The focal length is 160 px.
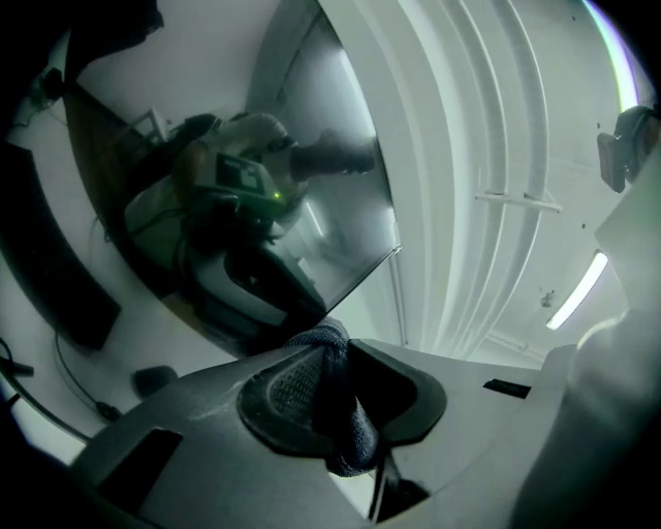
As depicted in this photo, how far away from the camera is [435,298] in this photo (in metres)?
1.19

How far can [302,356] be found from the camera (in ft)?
0.25

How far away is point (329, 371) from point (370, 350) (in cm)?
3.2

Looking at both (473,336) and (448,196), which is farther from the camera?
(473,336)

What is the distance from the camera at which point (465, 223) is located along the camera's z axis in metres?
0.80

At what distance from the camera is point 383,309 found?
1086 mm

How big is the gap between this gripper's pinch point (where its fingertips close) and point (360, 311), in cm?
83.2

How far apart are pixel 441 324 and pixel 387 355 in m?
1.79

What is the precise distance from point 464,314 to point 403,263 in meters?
0.78

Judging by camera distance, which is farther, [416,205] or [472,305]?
[472,305]

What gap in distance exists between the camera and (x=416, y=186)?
604 mm

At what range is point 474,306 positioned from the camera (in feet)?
3.09

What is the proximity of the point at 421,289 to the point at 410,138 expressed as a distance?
88.6 centimetres

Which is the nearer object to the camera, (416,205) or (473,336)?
(416,205)

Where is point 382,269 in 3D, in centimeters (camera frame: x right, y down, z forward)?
(29.3, 3.4, 94.1)

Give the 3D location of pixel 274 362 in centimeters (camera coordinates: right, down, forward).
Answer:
(-3.0, 4.9, 6.7)

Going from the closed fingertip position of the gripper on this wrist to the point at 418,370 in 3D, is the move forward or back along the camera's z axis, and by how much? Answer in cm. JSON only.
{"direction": "back", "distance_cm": 5.4}

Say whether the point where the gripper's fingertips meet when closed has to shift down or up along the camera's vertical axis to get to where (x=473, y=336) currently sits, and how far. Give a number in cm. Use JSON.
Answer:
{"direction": "down", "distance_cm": 66.4}

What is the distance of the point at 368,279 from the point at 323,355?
0.80 m

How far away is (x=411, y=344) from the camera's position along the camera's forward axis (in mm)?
1610

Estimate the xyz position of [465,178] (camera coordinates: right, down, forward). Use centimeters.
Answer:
(71.3, -46.9, 64.6)

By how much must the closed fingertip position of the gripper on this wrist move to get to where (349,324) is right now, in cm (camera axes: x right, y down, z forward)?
(7.4, 29.6, 74.3)

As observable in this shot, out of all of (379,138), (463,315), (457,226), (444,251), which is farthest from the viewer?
(463,315)

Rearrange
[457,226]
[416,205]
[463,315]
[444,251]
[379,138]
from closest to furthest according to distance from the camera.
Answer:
[379,138] → [416,205] → [457,226] → [444,251] → [463,315]

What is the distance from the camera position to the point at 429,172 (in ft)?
2.19

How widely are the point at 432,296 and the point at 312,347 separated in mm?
1410

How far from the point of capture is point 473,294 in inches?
35.55
